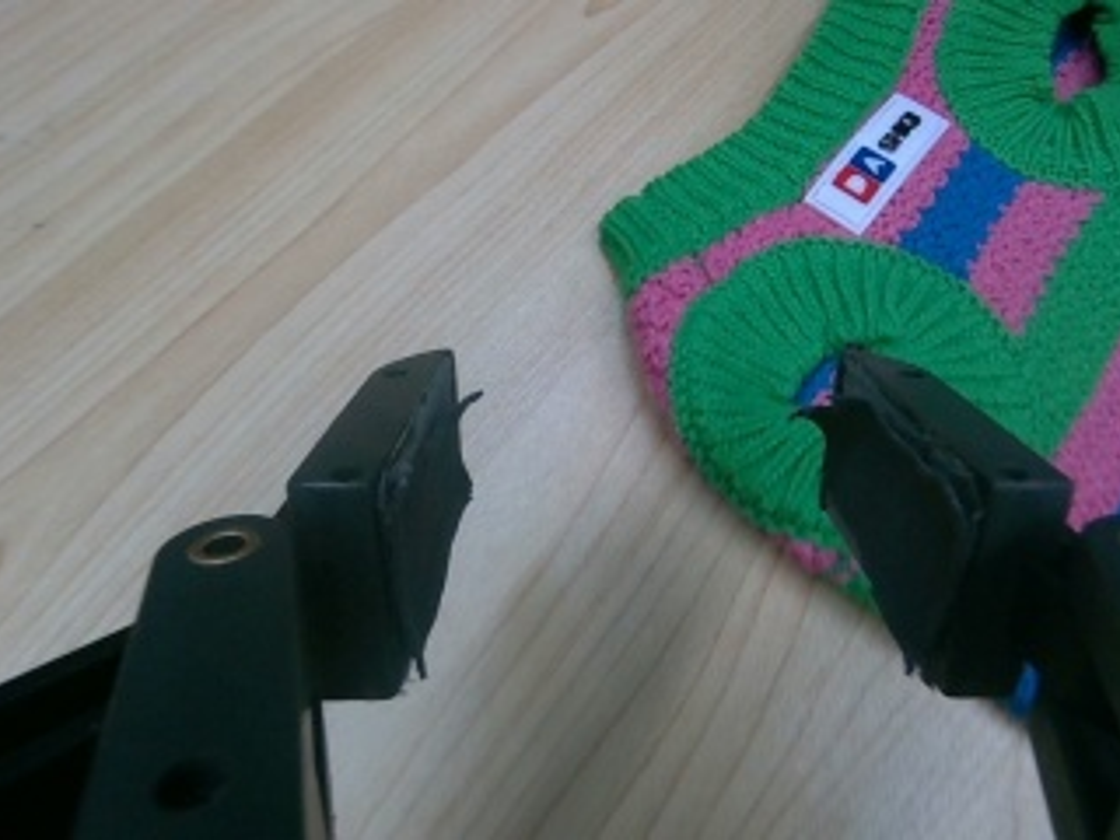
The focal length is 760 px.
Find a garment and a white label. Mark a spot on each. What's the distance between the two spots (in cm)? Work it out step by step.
Garment: at (1048, 225), depth: about 15.6 cm
White label: at (862, 180), depth: about 16.0 cm
Gap across the image: about 3.9 cm
Depth gap = 16.0 - 15.6 = 0.4 cm
Total distance = sqrt(gap across the image^2 + depth gap^2) = sqrt(3.9^2 + 0.4^2) = 3.9 cm
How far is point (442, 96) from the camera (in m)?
0.18
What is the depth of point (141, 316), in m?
0.16
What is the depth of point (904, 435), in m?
0.09
